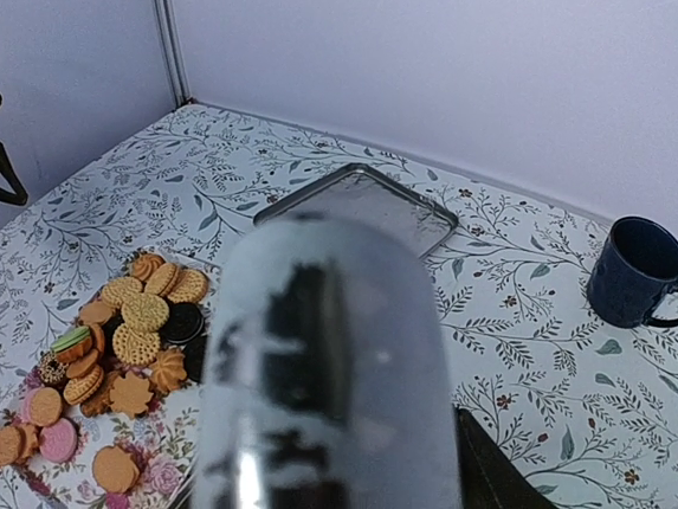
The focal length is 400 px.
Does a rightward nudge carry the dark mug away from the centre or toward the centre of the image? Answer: away from the centre
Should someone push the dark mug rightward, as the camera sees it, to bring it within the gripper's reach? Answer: no
